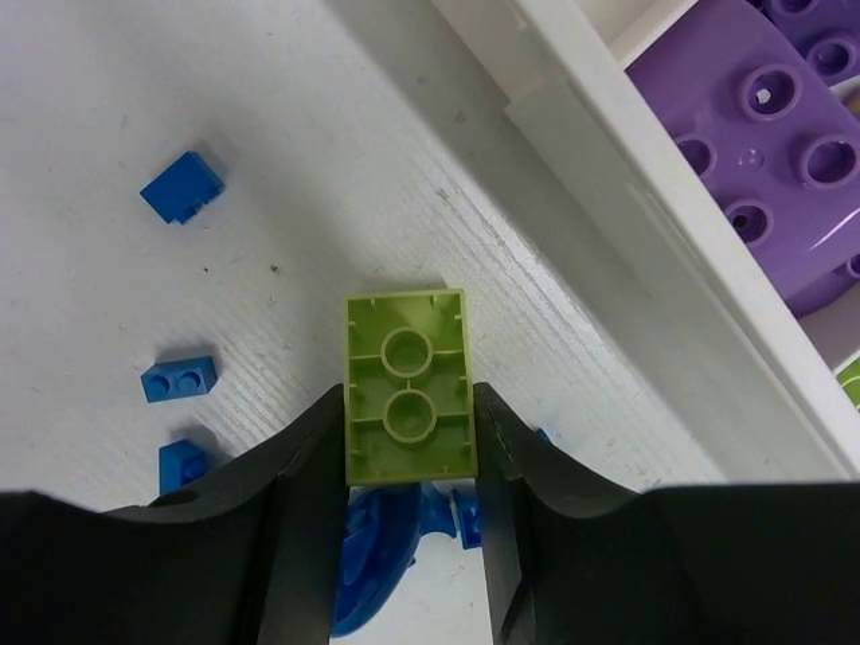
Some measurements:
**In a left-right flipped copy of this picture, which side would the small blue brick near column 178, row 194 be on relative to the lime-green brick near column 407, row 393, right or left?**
Right.

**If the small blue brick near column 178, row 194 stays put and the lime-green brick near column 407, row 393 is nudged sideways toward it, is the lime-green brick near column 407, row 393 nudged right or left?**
Left.

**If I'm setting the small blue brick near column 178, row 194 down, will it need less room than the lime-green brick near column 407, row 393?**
Yes.

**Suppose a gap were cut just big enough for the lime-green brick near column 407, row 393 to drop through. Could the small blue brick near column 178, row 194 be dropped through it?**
Yes.

